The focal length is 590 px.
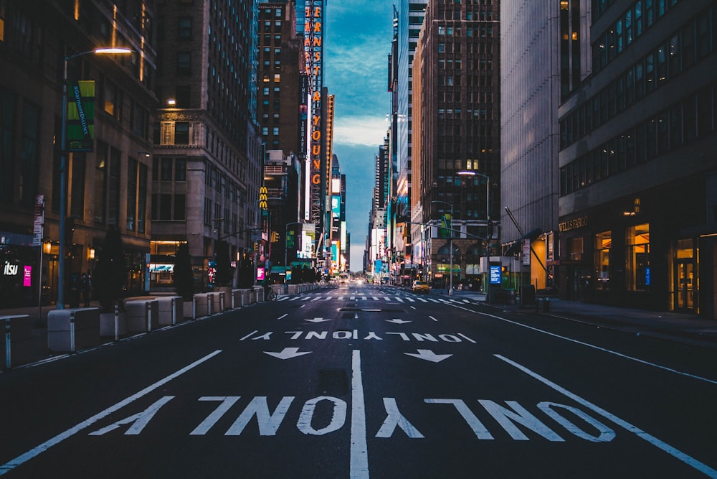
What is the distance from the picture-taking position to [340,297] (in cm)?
5662

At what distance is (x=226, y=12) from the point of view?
79.5m

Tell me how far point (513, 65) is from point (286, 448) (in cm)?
7881

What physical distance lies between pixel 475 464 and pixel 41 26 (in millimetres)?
39368

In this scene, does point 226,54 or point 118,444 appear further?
point 226,54

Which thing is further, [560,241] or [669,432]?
[560,241]

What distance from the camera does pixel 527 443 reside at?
709 cm

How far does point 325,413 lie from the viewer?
8.48 metres

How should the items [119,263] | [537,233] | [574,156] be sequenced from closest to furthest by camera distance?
[119,263], [574,156], [537,233]

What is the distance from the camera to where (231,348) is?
16141 mm

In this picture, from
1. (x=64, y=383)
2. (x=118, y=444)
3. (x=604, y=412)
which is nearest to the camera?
(x=118, y=444)

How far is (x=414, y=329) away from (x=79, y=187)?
31.1 m

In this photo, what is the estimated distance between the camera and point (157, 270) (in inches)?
2729

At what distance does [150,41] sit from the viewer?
57.8 meters

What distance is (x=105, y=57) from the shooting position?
45.6 meters

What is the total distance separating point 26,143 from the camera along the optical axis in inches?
1364

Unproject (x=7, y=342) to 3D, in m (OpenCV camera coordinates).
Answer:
(-7.50, 2.21, 12.60)

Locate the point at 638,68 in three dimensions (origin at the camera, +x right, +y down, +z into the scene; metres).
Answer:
(17.89, -10.90, 37.69)

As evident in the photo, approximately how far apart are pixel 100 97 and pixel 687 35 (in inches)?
1574

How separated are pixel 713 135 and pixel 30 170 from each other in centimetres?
3733

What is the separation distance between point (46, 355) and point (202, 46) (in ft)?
202

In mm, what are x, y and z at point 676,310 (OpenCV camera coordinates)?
(17921, 4000, 33250)

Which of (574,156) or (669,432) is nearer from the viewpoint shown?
(669,432)
